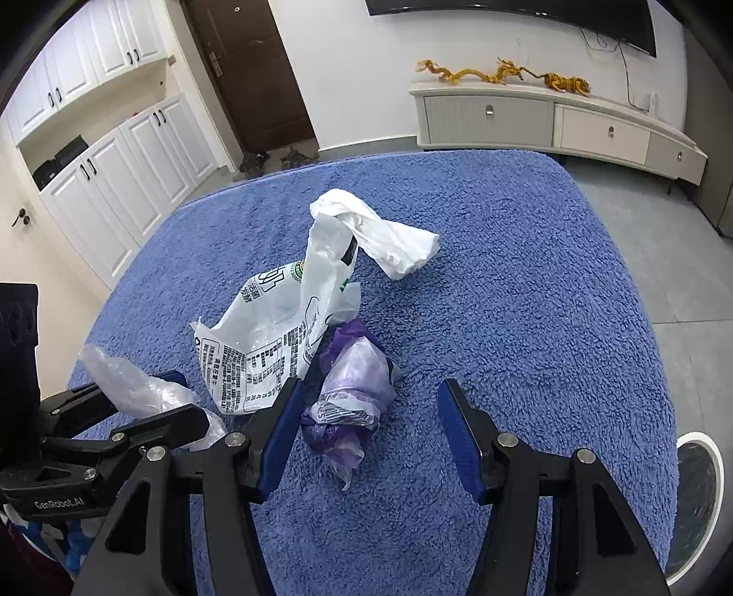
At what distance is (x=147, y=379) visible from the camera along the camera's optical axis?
11.6 cm

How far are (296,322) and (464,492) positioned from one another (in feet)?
0.374

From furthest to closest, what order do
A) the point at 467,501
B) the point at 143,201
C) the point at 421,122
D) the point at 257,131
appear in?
the point at 257,131
the point at 143,201
the point at 421,122
the point at 467,501

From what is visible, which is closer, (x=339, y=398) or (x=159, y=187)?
(x=339, y=398)

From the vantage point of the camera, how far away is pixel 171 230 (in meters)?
0.339

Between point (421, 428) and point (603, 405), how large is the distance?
0.313ft

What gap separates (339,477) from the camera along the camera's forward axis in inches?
4.42

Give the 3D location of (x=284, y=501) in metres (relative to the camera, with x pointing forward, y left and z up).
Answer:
(0.109, 0.042, -0.091)

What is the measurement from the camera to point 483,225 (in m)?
0.192

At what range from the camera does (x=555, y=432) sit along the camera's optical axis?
4.00 inches

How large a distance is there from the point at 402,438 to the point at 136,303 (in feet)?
1.075

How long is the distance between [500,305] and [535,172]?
0.619ft

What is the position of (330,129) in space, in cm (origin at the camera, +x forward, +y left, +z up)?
(136.8, 23.4, 104.7)

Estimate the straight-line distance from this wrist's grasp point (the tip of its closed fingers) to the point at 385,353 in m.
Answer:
0.025

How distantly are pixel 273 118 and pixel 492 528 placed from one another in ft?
8.493

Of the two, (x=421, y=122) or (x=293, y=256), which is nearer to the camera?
(x=293, y=256)

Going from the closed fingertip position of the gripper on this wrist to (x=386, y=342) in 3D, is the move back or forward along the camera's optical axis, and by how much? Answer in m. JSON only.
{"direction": "forward", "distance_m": 0.023}

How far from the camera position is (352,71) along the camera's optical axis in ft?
3.448

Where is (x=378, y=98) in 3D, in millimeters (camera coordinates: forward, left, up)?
(1166, -33, 1117)

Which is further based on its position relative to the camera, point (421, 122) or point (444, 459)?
point (421, 122)

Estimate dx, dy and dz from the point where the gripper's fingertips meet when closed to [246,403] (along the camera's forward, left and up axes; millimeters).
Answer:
(2, 66, -10)

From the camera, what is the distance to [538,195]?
0.205 metres

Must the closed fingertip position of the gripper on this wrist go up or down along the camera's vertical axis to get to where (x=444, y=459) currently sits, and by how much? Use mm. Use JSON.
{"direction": "down", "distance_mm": 28}

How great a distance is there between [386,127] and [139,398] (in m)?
1.612

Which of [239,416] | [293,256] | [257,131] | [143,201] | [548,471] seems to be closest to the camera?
[548,471]

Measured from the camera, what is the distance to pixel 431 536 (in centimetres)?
8.9

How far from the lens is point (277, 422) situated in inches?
3.30
